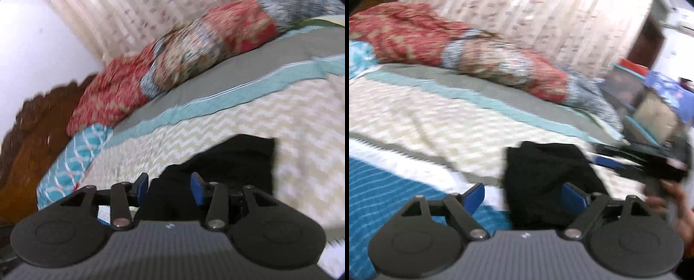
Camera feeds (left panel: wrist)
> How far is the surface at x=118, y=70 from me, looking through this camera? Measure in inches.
approx. 40.8 inches
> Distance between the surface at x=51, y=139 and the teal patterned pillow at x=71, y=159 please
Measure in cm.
approx. 36.0 centimetres
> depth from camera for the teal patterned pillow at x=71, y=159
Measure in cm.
approx. 70.0 centimetres
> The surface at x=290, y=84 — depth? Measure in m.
approx. 0.231 metres
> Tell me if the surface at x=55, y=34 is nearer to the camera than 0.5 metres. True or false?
false
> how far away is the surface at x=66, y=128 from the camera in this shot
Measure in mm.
approx. 970 millimetres
